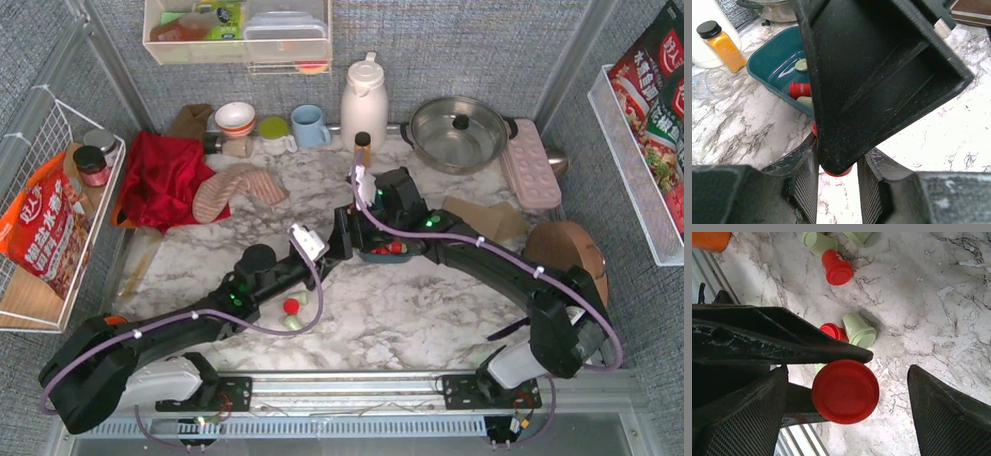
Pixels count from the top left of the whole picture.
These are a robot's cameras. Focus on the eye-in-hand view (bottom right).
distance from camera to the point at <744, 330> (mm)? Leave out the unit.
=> 132
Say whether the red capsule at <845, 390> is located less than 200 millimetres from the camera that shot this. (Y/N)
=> Y
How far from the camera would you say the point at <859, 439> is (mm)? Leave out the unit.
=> 343
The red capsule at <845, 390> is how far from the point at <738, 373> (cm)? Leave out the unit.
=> 7.6
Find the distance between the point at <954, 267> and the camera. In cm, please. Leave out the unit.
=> 27.1
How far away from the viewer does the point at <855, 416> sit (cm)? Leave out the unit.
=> 14.1
